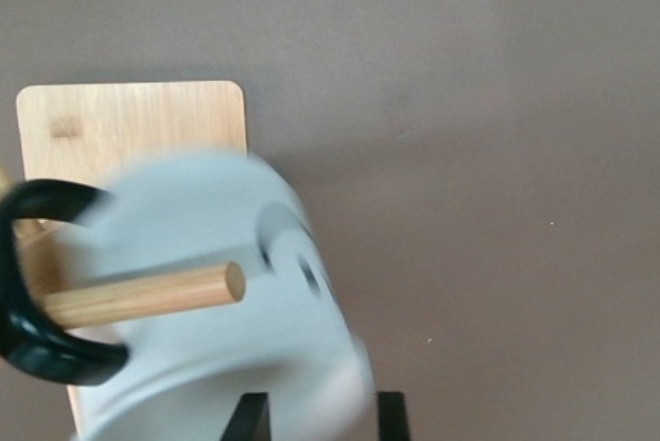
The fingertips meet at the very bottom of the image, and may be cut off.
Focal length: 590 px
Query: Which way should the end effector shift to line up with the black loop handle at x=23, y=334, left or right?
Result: left
